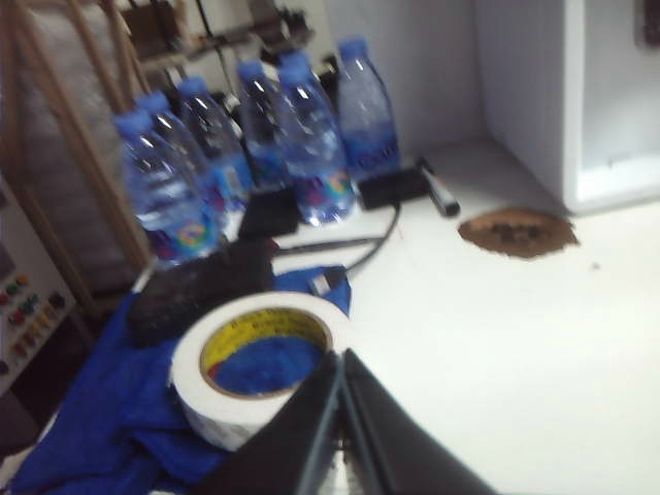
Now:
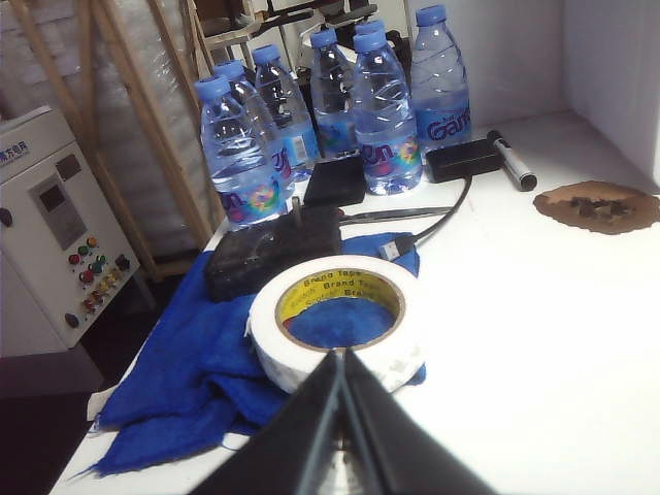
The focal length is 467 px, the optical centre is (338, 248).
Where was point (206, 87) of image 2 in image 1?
[127, 122]
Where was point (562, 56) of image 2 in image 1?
[481, 86]
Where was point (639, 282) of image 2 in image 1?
[554, 304]
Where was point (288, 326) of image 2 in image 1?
[213, 373]
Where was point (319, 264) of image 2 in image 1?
[247, 304]
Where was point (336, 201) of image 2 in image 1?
[270, 234]
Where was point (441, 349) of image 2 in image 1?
hidden
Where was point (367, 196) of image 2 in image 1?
[302, 227]
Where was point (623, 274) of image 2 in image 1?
[539, 298]
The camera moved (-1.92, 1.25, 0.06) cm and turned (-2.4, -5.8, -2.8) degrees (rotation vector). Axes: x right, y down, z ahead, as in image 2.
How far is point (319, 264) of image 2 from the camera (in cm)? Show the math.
Match in image 1: (247, 304)
Lens distortion: small
Without the rotation = (247, 304) rotated by (2.4, 5.8, 2.8) degrees = (293, 280)
Disparity in x = 293 - 319 = -26 px
Pixels from centre = 293 - 338 = -45 px
Depth = (focal length * move right - pixels from centre * move ahead) / disparity = (467 * (-1.92) - (-45) * 0.06) / (-26) = (-896.64 - (-2.7)) / (-26) = -893.94 / (-26) = 34.4 cm
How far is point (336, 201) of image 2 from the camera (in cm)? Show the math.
Match in image 1: (270, 234)
Lens distortion: small
Without the rotation = (270, 234) rotated by (2.4, 5.8, 2.8) degrees = (319, 212)
Disparity in x = 319 - 336 = -17 px
Pixels from centre = 319 - 338 = -19 px
Depth = (focal length * move right - pixels from centre * move ahead) / disparity = (467 * (-1.92) - (-19) * 0.06) / (-17) = (-896.64 - (-1.14)) / (-17) = -895.5 / (-17) = 52.7 cm
